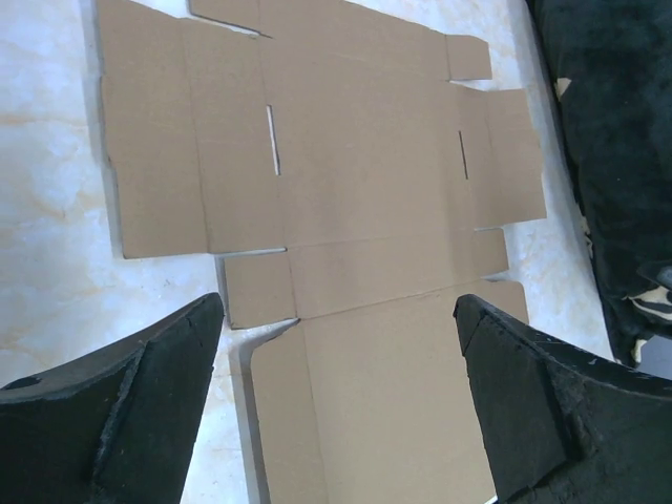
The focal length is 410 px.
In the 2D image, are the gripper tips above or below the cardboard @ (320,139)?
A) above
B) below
B
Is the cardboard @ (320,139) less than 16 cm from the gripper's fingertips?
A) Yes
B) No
B
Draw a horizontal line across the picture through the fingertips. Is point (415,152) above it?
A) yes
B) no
A
